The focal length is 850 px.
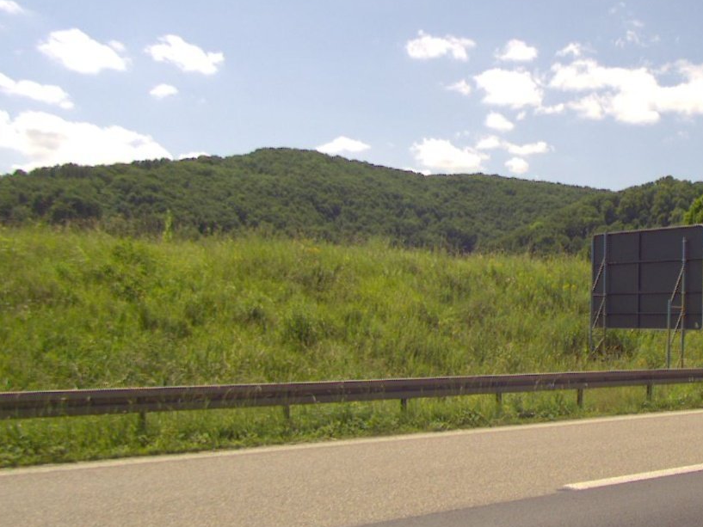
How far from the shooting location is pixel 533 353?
64.3 feet

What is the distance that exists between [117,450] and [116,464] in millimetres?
649

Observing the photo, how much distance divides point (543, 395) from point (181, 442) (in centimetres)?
706

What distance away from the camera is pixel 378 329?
18691 mm

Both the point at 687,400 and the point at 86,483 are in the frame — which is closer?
the point at 86,483

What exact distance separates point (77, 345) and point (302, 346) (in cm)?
401

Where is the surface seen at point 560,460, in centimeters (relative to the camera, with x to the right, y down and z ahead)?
(242, 220, 959)

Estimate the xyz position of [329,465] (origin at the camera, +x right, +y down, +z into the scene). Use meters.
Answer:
(-0.23, 2.18, 9.66)

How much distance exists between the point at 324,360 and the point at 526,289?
7594 millimetres

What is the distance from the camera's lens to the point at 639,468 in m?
8.79

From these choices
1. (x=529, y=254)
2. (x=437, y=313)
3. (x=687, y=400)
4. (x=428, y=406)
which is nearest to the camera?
(x=428, y=406)

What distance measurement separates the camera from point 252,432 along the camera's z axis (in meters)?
11.8

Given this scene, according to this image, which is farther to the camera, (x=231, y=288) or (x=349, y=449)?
(x=231, y=288)

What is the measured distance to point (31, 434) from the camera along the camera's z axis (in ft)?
34.9

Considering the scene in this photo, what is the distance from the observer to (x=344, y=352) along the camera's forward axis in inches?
676

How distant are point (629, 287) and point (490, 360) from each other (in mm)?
4650

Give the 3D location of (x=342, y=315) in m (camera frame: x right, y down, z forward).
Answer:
(-0.15, 1.07, 18.42)

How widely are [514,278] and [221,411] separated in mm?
12265

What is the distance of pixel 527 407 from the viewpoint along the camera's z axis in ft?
47.3

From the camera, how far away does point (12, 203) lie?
17.6 metres

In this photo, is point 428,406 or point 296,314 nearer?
point 428,406

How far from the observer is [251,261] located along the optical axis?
19.6m

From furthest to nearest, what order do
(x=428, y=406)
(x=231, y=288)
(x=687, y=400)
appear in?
(x=231, y=288) > (x=687, y=400) > (x=428, y=406)
